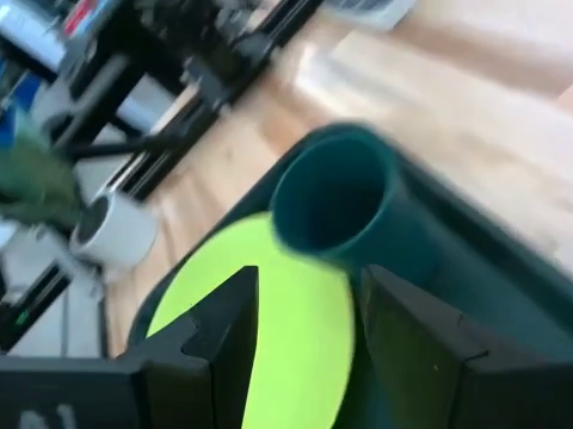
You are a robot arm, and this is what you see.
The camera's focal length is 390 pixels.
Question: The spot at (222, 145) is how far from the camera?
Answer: 54.1 cm.

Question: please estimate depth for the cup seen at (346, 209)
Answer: 28.6 cm from the camera.

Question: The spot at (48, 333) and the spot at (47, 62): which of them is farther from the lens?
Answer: My answer is the spot at (47, 62).

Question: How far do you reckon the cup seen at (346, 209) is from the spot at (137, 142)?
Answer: Looks like 39.1 cm.

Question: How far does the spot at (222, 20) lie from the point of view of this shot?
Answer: Close to 54.9 cm.

